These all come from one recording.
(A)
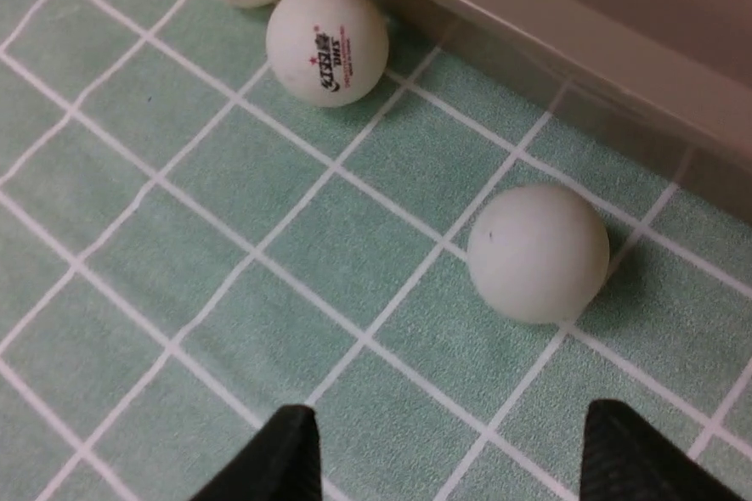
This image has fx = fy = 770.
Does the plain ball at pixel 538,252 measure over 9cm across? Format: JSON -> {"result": false}
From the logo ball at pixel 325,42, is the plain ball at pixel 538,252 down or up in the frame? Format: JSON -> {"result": "down"}
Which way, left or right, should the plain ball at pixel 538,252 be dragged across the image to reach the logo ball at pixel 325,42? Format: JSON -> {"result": "left"}
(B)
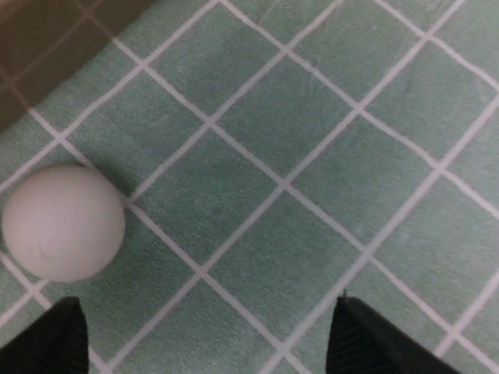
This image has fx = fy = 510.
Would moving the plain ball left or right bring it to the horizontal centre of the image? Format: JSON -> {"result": "right"}
